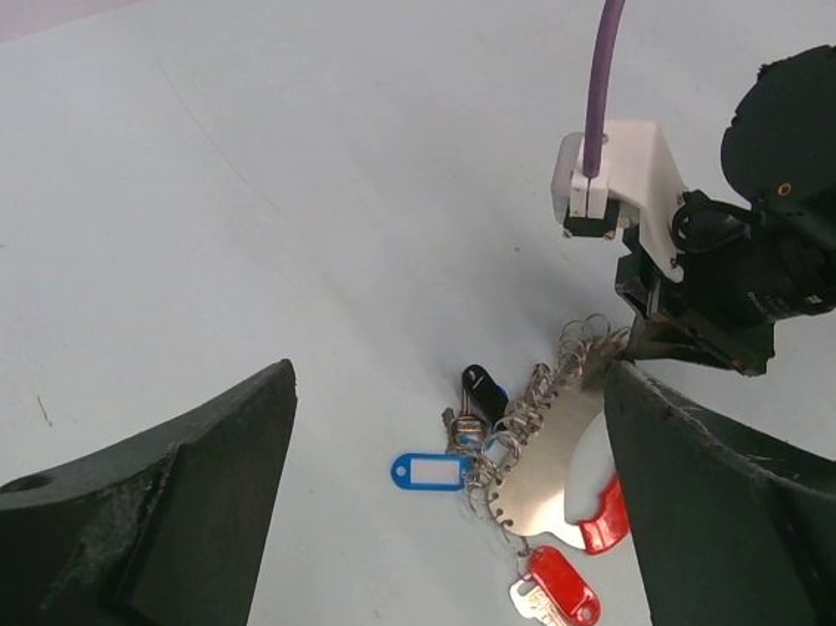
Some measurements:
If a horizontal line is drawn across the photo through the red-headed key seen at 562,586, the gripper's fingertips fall above it.
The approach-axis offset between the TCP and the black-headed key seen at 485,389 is 114 mm.
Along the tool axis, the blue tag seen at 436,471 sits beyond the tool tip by 63 mm.
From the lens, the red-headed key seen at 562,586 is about 320 mm away.
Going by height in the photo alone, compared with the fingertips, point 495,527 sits lower.
